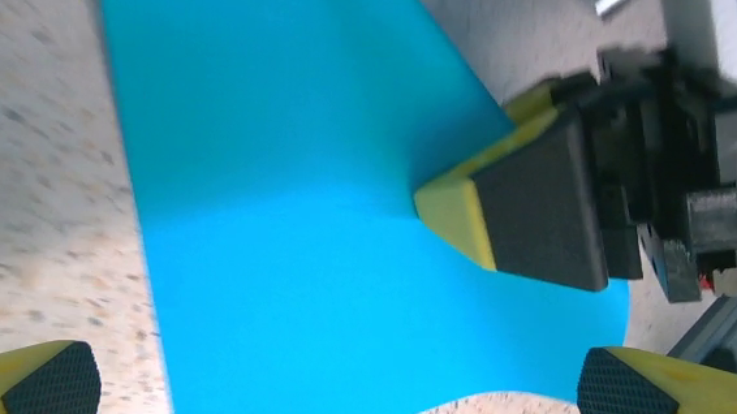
how far do the fingers have to go forward to get to the sheet at (292, 248)
Round it.

Roughly 10 centimetres

Sideways distance, fingertips to the sheet at (292, 248)? Round it.

2 centimetres left

